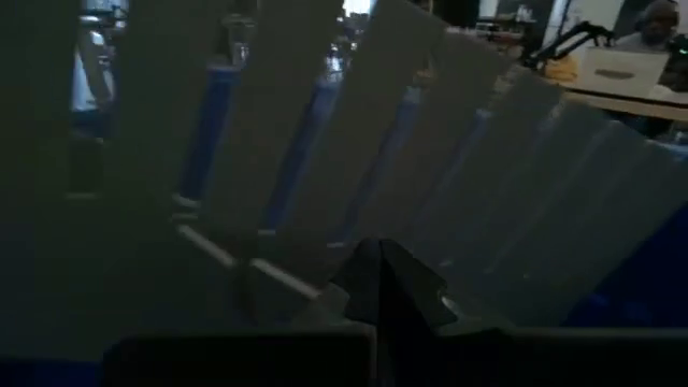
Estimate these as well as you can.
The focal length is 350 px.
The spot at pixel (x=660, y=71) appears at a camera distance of 1.52 m.
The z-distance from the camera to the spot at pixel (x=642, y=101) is 1.53 m.
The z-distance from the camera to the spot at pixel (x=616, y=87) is 1.59 m.
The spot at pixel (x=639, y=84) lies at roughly 1.55 m from the camera.
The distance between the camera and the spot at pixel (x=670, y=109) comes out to 1.48 m.
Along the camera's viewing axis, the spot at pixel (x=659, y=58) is 1.52 m out.
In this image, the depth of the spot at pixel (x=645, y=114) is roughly 1.54 m.
